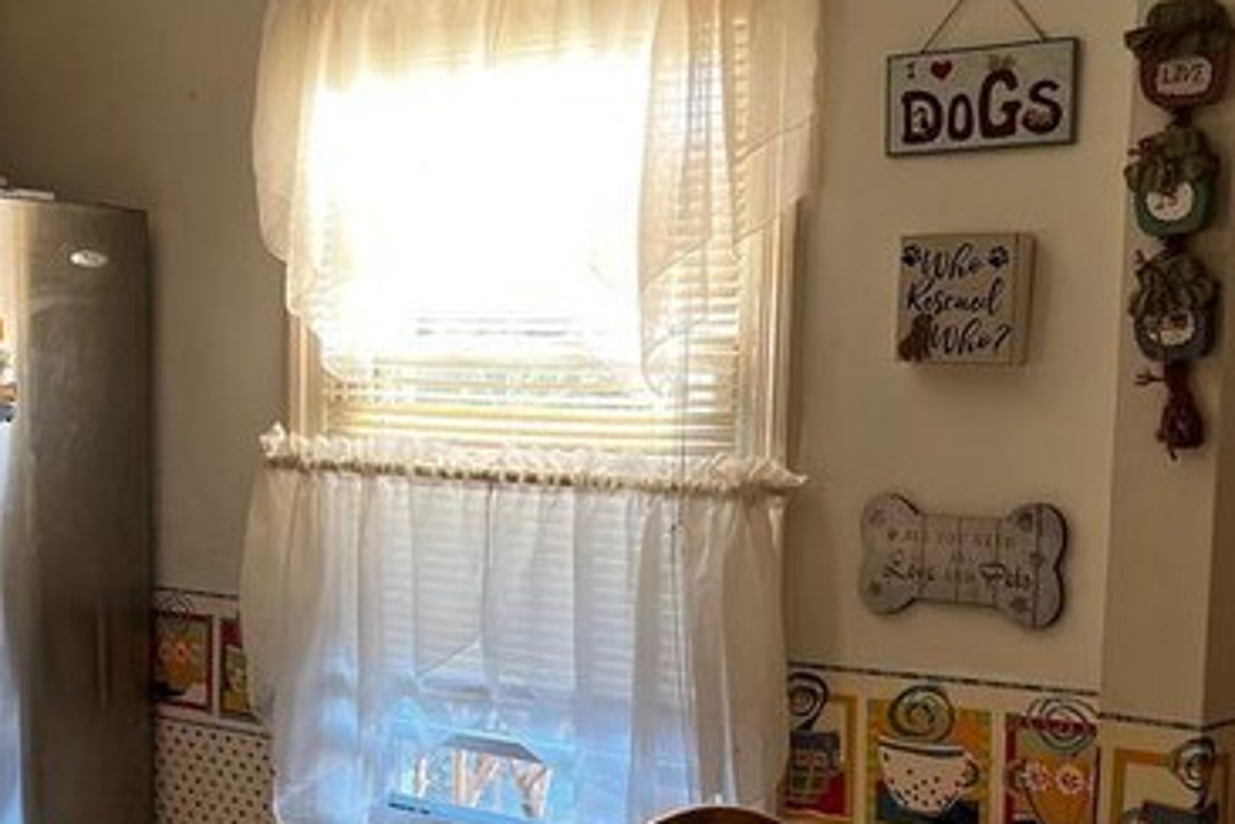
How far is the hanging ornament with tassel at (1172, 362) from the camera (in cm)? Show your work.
Endpoints: (1177, 245), (1177, 458)
Actual span ≈ 23.8 cm
Span in pixels = 458 − 245 = 213 px
Focal length ≈ 2050 px
Depth = focal length × actual span ÷ span in pixels = 2050 × 23.8 ÷ 213 = 229.1 cm
